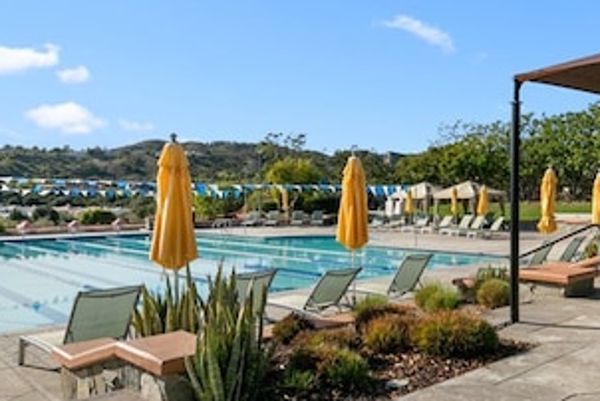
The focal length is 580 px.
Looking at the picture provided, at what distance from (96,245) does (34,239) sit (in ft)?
11.2

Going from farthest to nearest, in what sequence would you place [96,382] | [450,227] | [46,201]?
[46,201]
[450,227]
[96,382]

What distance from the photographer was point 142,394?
456 cm

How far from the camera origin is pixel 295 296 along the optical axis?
9772mm

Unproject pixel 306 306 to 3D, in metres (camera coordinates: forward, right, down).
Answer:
(8.17, 0.16, 1.47)

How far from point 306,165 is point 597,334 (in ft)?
109

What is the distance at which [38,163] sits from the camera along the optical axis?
73461 mm

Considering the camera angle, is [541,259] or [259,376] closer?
[259,376]

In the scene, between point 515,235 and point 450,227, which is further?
point 450,227

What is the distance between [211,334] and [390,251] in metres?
16.2

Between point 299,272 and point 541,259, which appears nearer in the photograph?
point 541,259

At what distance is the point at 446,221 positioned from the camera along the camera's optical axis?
2542 cm

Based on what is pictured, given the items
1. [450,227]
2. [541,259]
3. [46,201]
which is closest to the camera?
[541,259]

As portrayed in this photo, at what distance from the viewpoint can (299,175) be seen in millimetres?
37610

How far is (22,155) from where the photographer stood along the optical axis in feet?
247

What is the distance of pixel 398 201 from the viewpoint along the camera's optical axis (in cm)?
3140

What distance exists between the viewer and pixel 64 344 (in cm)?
639

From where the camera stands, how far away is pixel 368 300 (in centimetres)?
734

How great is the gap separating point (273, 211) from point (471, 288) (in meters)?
29.7

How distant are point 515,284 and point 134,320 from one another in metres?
4.29

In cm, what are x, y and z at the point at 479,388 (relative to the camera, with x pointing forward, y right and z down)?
(441, 144, 149)

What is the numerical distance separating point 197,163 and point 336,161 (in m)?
22.5

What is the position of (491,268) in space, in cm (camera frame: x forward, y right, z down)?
(894, 312, 112)
